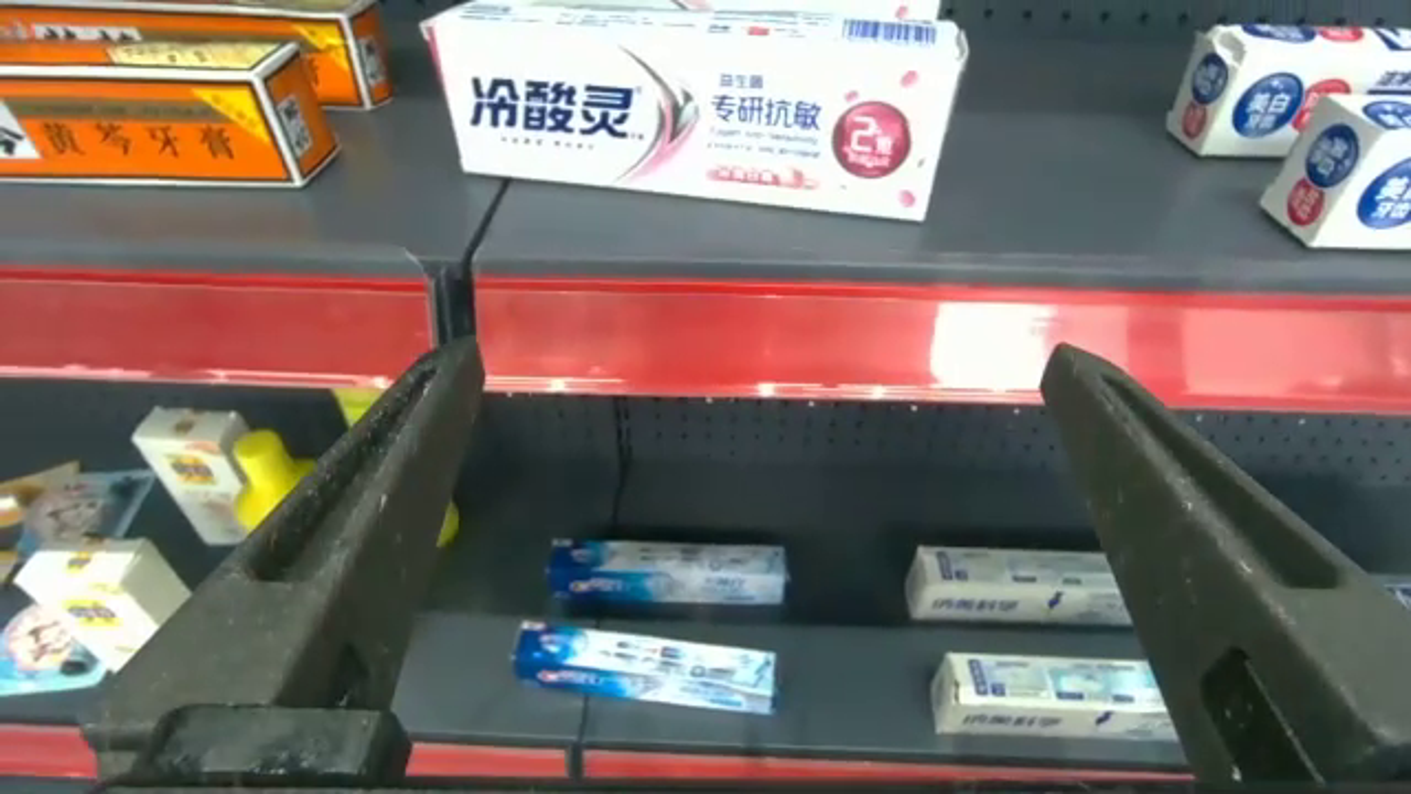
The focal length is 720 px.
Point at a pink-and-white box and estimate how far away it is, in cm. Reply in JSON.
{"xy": [704, 109], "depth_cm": 26.2}
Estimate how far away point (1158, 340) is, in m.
0.247
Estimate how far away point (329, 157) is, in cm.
29.7
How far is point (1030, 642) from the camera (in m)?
0.612
